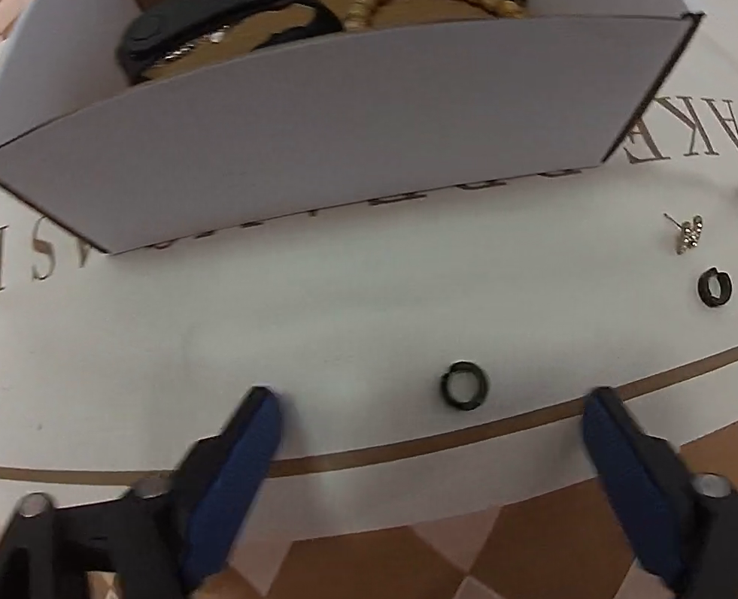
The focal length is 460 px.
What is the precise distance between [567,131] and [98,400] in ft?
0.553

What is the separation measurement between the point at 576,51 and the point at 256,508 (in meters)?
0.143

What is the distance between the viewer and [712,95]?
0.141 meters

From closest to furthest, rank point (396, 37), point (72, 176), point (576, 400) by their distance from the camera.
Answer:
point (396, 37), point (72, 176), point (576, 400)

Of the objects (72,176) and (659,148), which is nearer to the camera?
(72,176)

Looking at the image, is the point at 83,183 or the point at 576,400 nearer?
the point at 83,183

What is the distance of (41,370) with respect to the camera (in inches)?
5.45

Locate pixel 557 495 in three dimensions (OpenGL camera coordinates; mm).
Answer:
(52, -57, -115)

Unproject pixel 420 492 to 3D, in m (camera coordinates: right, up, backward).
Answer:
(0.013, -0.054, -0.120)

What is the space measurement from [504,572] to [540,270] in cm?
9.1

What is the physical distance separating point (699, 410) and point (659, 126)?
10.4 cm

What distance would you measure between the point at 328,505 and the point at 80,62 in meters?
0.163

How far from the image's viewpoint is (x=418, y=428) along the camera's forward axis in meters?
0.124

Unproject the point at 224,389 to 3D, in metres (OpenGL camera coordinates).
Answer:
(-0.043, -0.027, -0.131)

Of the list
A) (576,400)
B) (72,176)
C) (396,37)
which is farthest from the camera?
(576,400)

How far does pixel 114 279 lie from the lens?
14.3 cm

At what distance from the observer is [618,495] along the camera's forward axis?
0.083 meters

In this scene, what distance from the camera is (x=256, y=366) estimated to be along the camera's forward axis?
132mm

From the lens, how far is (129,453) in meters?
0.129

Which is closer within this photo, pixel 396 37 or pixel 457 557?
pixel 396 37

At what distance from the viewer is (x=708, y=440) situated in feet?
0.370

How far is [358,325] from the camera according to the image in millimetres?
132

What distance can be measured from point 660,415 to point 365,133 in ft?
0.384
